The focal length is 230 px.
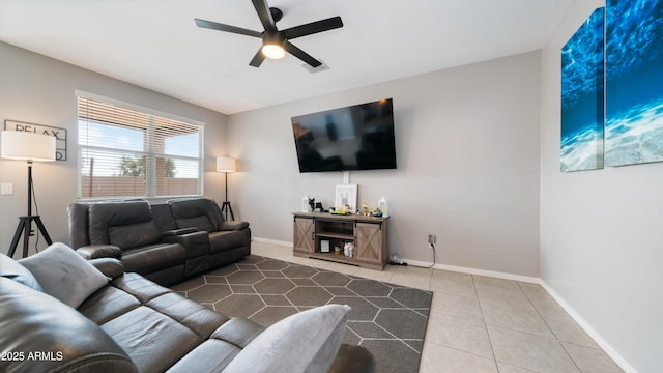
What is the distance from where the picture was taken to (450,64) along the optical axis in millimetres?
3061

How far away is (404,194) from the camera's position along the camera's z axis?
3.42 m

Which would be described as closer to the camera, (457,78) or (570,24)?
(570,24)

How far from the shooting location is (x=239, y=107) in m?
4.71

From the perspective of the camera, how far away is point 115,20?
7.38 feet

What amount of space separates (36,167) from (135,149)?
1104 mm

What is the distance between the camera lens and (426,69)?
320 cm

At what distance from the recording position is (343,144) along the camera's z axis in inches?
143

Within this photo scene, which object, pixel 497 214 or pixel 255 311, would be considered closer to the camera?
pixel 255 311

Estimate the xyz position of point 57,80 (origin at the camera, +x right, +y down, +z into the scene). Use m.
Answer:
(-3.57, -1.38, 2.97)

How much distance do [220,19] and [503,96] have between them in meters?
3.37

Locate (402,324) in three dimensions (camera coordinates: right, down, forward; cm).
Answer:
(60, 118, 194)

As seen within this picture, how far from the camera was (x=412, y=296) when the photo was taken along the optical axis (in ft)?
7.90

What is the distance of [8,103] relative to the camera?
262 centimetres

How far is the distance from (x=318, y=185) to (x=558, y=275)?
3.24m

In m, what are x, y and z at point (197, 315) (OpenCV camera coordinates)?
(-0.77, 0.74, 1.31)

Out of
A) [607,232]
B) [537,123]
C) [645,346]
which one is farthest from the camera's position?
[537,123]

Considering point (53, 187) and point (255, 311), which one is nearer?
point (255, 311)

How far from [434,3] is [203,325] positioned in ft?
9.78

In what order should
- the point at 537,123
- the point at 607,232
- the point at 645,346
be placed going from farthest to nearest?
1. the point at 537,123
2. the point at 607,232
3. the point at 645,346

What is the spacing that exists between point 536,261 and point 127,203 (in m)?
5.11

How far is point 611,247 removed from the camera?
63.9 inches

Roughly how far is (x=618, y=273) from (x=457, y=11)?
2.42 m
